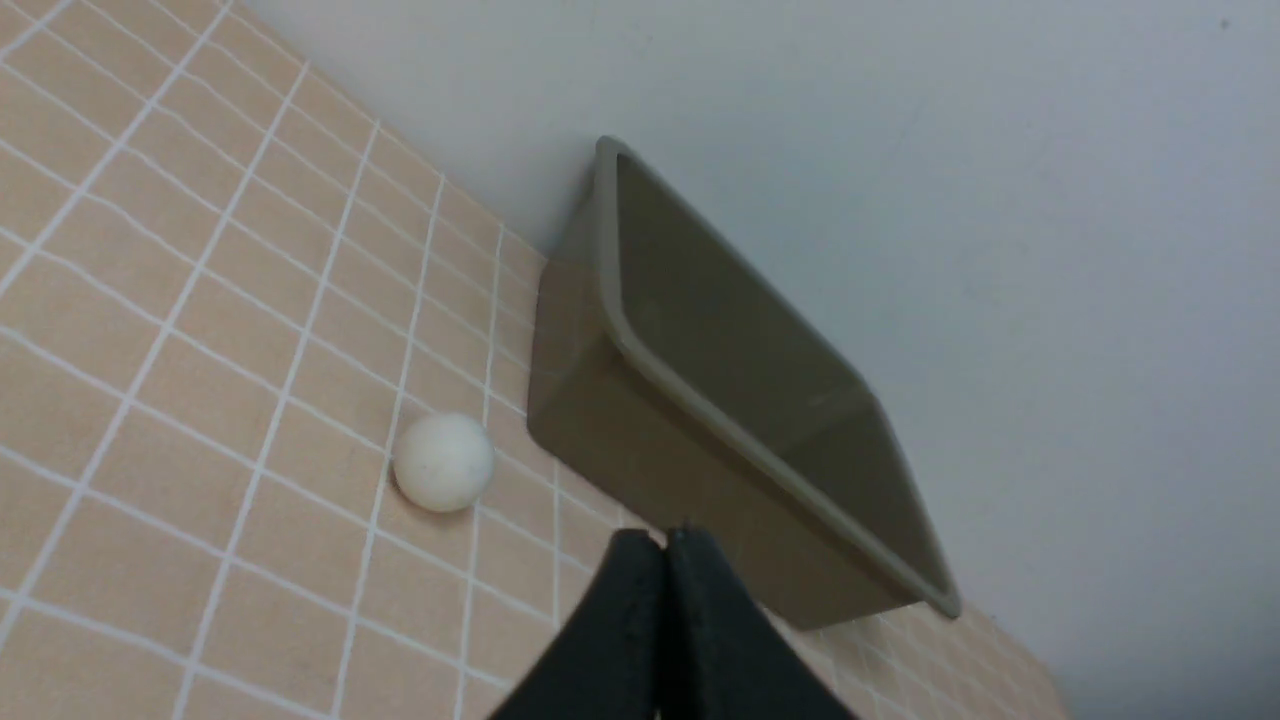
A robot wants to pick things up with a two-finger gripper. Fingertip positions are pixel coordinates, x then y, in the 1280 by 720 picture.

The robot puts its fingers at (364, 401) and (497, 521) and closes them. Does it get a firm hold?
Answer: Yes

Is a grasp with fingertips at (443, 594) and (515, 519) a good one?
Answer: No

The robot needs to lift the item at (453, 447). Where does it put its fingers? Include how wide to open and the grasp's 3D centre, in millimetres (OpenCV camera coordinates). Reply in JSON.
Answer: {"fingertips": [[378, 420], [471, 534]], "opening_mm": 61, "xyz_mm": [-91, 44, 374]}

